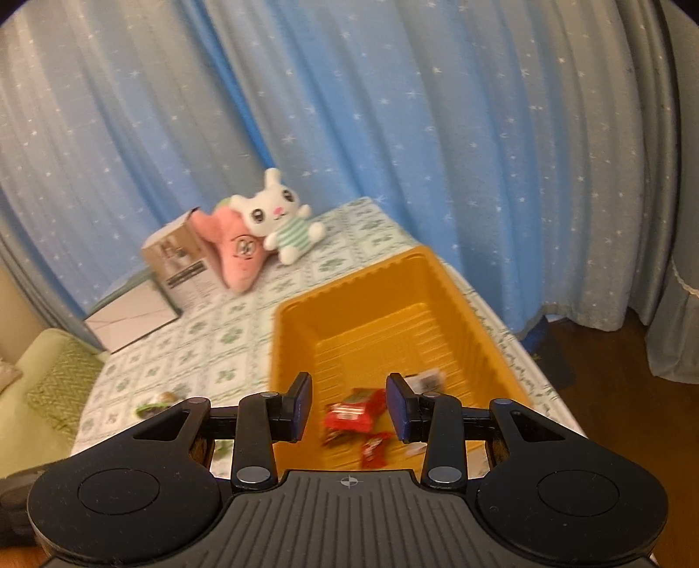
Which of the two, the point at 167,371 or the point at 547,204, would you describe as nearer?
the point at 167,371

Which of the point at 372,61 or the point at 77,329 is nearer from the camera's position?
the point at 372,61

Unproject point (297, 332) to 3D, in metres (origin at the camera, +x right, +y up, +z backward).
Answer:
(-0.065, -0.039, -0.422)

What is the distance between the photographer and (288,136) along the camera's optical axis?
0.714 meters

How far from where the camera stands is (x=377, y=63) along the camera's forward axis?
2.094 ft

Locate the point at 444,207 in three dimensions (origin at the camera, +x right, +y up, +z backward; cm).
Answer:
(27.2, 26.9, -87.4)

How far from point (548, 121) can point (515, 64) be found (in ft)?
0.604

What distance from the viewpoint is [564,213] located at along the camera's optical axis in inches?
33.49

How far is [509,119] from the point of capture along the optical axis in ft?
2.256

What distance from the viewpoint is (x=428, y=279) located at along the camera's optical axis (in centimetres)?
38.5

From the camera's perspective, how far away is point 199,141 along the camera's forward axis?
0.746 metres

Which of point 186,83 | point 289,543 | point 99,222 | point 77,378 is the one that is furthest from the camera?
point 77,378

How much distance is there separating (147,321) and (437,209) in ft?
2.687

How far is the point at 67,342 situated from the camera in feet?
3.618

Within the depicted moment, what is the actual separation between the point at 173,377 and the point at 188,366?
39mm

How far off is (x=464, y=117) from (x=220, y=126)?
60.1 centimetres

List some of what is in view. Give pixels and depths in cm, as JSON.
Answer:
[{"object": "tray", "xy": [280, 350], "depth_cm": 36.4}, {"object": "red wrappers", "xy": [354, 411], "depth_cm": 29.0}, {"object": "packet", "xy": [426, 380], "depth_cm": 30.3}]

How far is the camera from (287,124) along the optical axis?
69.5 centimetres
